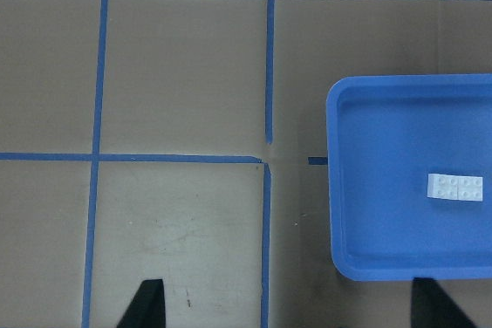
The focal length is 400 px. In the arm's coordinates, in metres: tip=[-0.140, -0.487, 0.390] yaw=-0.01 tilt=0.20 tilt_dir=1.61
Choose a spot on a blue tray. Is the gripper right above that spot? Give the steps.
Blue tray: at (399, 129)
Where the gripper would land: (271, 206)
Gap right in the image ≈ 0.178 m
Gap up in the image ≈ 0.104 m
Image right, in the arm's axes = (cos(yaw), sin(yaw)) = (cos(-0.01), sin(-0.01)) = (1.000, -0.010)
Image up, in the arm's axes = (-sin(yaw), cos(yaw)) = (0.010, 1.000)
Move = gap right × image right + gap up × image up = 0.178 × (1.000, -0.010) + 0.104 × (0.010, 1.000) = (0.179, 0.102) m
Goal = tip + move = (-0.140, -0.487) + (0.179, 0.102) = (0.039, -0.385) m
Length of the move = √(0.179² + 0.102²) = 0.206 m
Lined up (within 0.02 m)? 0.206 ≥ 0.02, so no
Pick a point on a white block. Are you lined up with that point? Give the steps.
White block: at (443, 186)
Where the gripper would land: (271, 206)
Gap right in the image ≈ 0.228 m
Gap up in the image ≈ 0.025 m
Image right, in the arm's axes = (cos(yaw), sin(yaw)) = (cos(-0.01), sin(-0.01)) = (1.000, -0.010)
Image up, in the arm's axes = (-sin(yaw), cos(yaw)) = (0.010, 1.000)
Move = gap right × image right + gap up × image up = 0.228 × (1.000, -0.010) + 0.025 × (0.010, 1.000) = (0.228, 0.023) m
Goal = tip + move = (-0.140, -0.487) + (0.228, 0.023) = (0.088, -0.464) m
Length of the move = √(0.228² + 0.023²) = 0.229 m
Lined up (within 0.02 m)? 0.229 ≥ 0.02, so no
